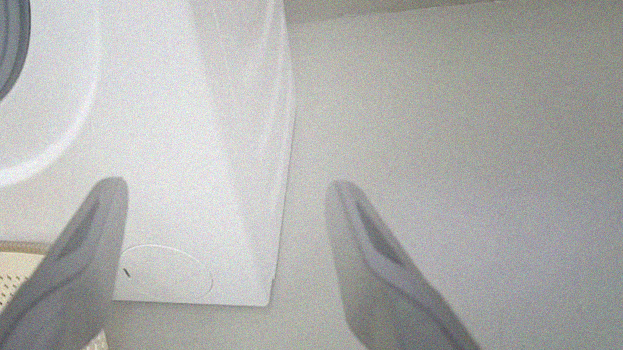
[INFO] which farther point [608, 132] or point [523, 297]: point [608, 132]
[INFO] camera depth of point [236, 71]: 0.430 meters
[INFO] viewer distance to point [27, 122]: 0.413 meters
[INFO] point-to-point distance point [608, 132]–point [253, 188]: 0.495 meters
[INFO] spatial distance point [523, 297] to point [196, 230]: 0.330 meters
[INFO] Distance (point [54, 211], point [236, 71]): 0.231 meters
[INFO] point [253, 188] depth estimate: 0.492 meters
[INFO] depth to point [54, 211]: 0.467 meters
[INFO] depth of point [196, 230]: 0.473 meters
